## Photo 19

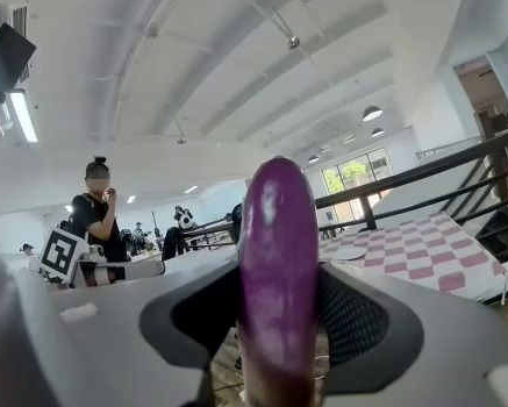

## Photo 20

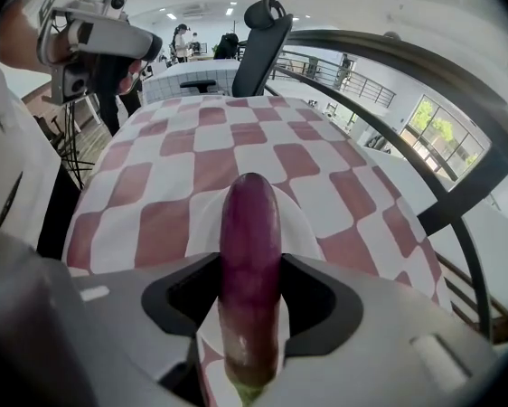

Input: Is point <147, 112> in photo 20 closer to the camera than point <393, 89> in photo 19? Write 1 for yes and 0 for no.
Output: 1
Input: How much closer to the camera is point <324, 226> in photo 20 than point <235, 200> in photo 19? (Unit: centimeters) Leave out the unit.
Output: 614
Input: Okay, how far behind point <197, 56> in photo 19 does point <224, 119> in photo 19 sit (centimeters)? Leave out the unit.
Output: 212
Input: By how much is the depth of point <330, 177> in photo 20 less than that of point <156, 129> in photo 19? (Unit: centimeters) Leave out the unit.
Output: 406
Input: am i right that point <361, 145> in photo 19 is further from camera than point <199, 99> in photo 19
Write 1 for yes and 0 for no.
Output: 1
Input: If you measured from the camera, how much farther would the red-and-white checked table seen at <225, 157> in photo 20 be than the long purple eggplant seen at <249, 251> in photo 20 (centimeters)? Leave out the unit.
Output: 12
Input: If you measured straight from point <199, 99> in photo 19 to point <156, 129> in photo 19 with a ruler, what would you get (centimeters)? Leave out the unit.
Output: 155
